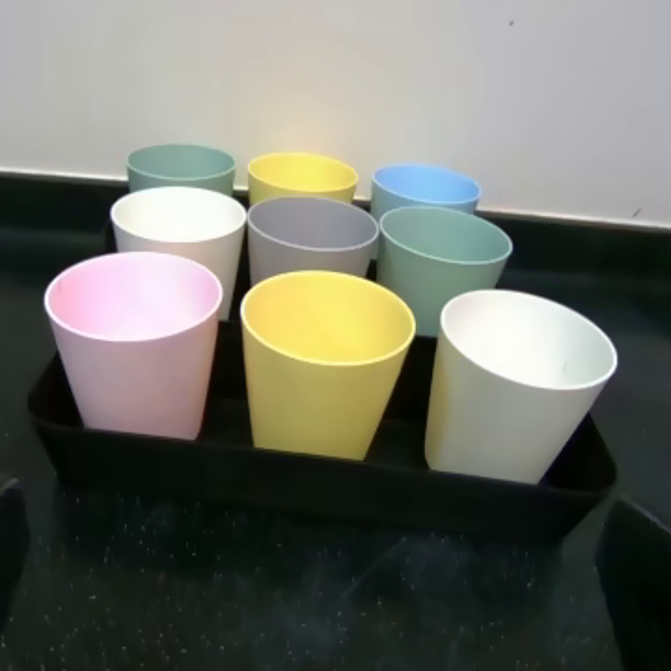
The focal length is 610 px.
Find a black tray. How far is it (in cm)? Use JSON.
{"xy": [383, 487], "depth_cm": 25.5}
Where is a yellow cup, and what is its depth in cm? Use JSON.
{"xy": [328, 323], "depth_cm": 29.8}
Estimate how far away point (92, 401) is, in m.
0.263
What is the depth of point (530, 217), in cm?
47.7
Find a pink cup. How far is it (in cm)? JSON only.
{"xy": [135, 299], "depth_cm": 29.5}
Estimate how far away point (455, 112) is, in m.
0.442
